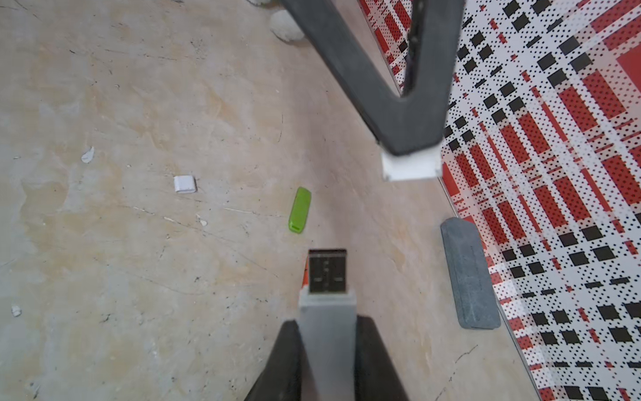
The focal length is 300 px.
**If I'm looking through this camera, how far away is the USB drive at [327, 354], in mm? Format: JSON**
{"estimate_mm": 96}

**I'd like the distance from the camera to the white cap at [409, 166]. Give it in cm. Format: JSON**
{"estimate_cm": 8.9}

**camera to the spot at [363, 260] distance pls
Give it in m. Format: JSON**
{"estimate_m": 0.413}

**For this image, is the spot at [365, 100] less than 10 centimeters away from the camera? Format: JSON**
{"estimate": true}

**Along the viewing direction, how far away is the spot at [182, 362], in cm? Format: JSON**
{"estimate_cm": 26.7}

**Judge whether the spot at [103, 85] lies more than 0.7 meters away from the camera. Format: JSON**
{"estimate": false}

